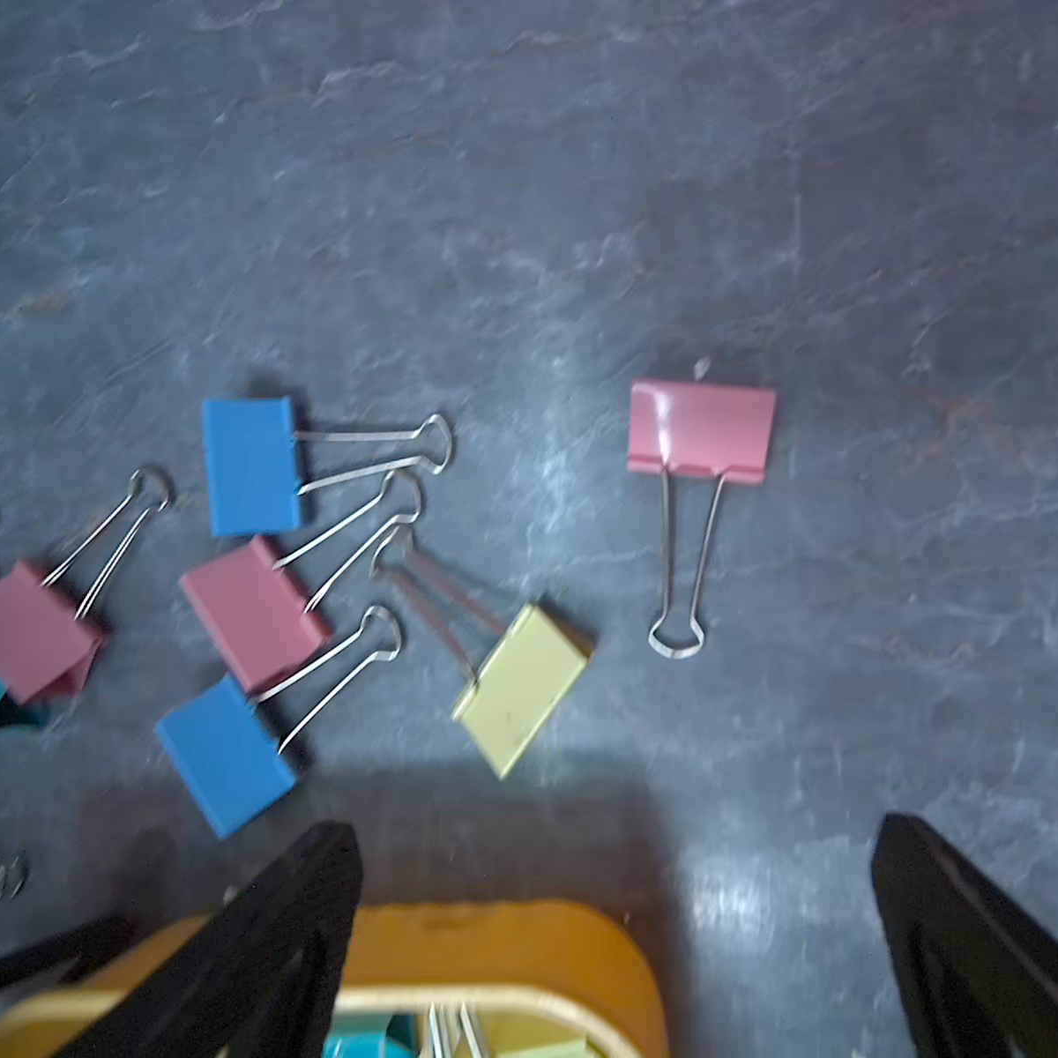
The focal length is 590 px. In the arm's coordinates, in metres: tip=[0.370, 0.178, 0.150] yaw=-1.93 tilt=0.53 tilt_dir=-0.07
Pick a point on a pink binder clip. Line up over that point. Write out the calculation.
Pink binder clip: at (697, 428)
Going straight down, the gripper lands at: (667, 678)
Gap right in the image ≈ 0.011 m
Gap up in the image ≈ 0.087 m
Image right, in the arm's axes = (cos(yaw), sin(yaw)) = (cos(-1.93), sin(-1.93)) = (-0.352, -0.936)
Image up, in the arm's axes = (-sin(yaw), cos(yaw)) = (0.936, -0.352)
Move = gap right × image right + gap up × image up = 0.011 × (-0.352, -0.936) + 0.087 × (0.936, -0.352) = (0.078, -0.041) m
Target = tip + move = (0.370, 0.178) + (0.078, -0.041) = (0.448, 0.137) m
Length of the move = √(0.078² + (-0.041)²) = 0.088 m
Lined up before moving (within 0.02 m)? 0.088 ≥ 0.02, so no
